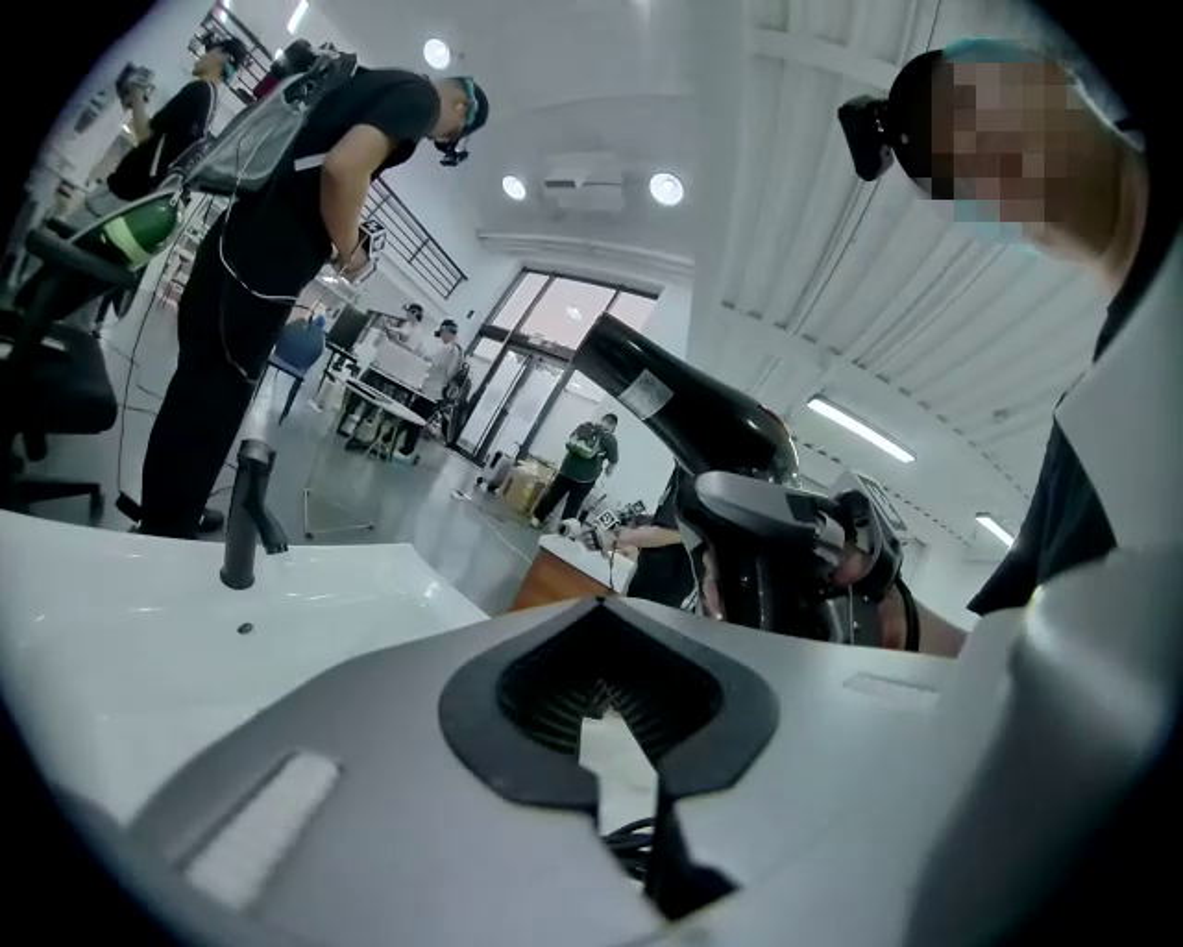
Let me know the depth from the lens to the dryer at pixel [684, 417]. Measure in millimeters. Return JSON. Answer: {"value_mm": 193}
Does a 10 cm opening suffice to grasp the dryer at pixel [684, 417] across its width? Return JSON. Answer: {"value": true}
